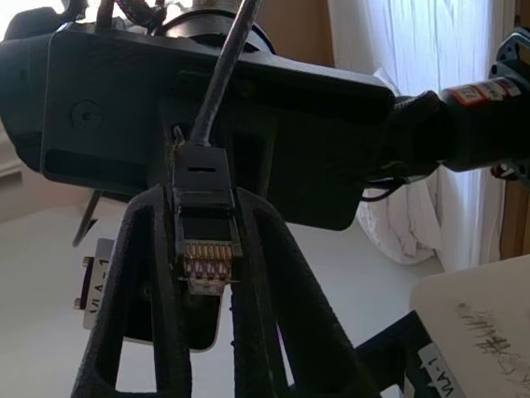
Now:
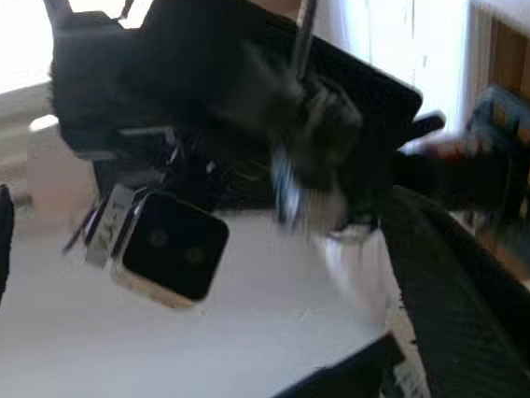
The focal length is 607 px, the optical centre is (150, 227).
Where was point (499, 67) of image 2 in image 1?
out of view
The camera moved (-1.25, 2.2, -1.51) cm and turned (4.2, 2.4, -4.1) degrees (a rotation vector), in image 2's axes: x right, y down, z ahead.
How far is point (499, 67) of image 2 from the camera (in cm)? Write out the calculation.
In image 1: out of view, so can't triangulate
Depth ≈ 121.8 cm
